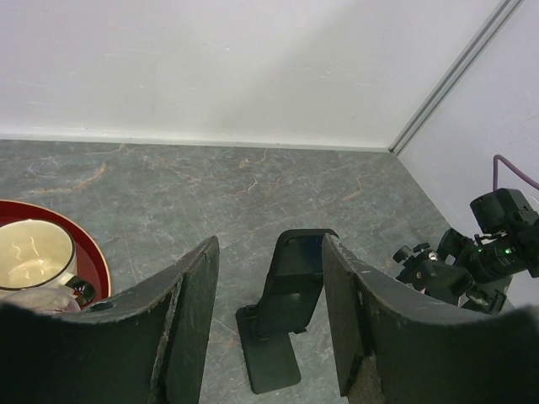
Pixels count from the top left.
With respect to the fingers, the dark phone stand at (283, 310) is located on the right.
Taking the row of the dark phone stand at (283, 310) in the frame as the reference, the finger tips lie above it.
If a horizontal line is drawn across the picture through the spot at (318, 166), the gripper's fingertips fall below it.
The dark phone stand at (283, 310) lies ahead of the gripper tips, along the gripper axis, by 72 millimeters.
